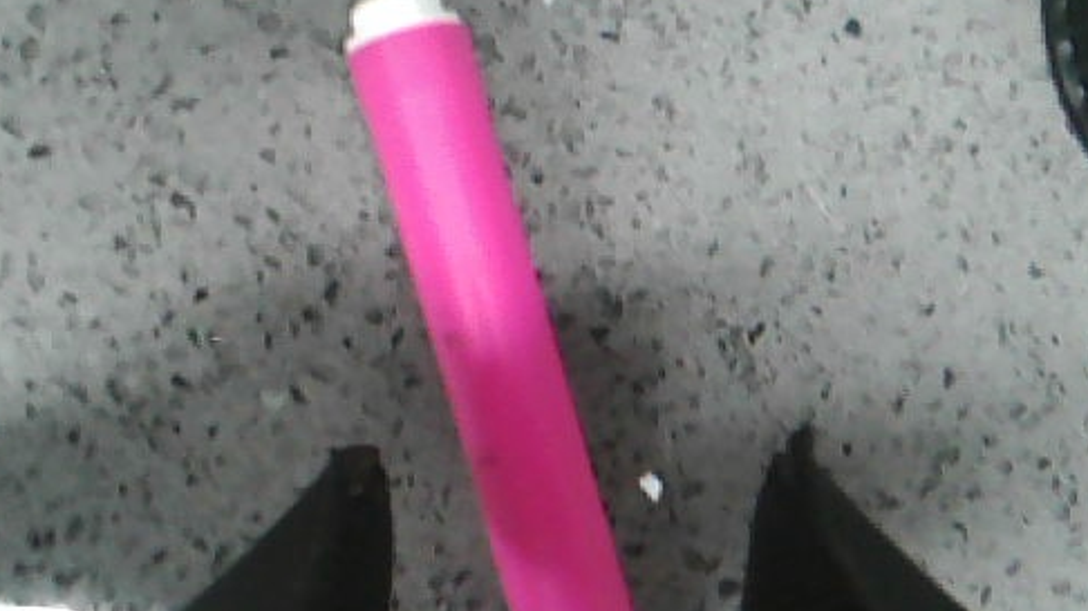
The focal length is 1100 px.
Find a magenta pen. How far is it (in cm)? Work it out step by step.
Position in the image: (408, 48)
Edges: (454, 415), (566, 383)
Size in pixels = √((566 - 454)² + (415 - 383)²) = 116 px
Actual size ≈ 1.5 cm
Distance = focal length · actual size / size in pixels = 1100 · 1.5 / 116 = 14.2 cm
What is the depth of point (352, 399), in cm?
14.8
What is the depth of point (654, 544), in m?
0.155
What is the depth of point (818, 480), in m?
0.106
